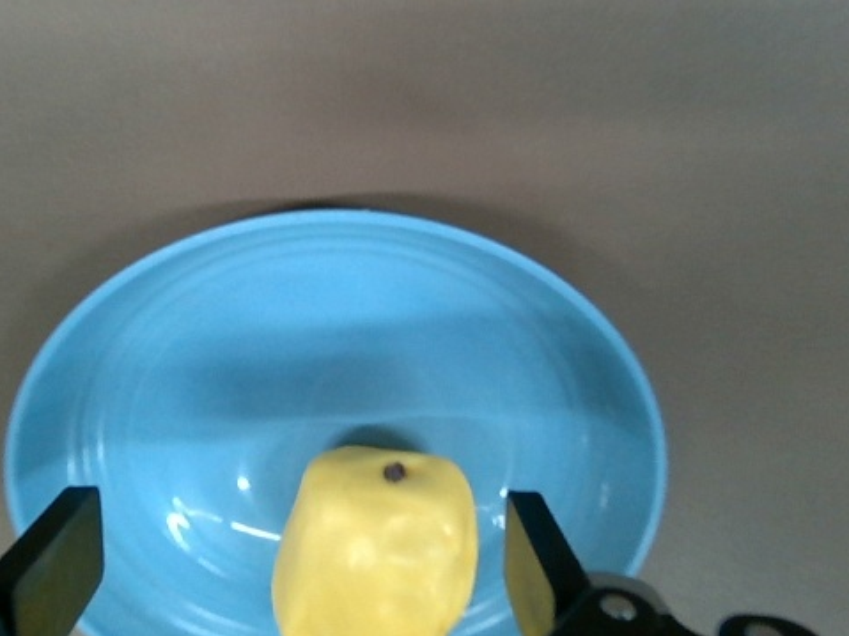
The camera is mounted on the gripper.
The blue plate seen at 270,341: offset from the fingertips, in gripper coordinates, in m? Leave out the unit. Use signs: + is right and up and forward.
(-0.014, 0.030, 0.043)
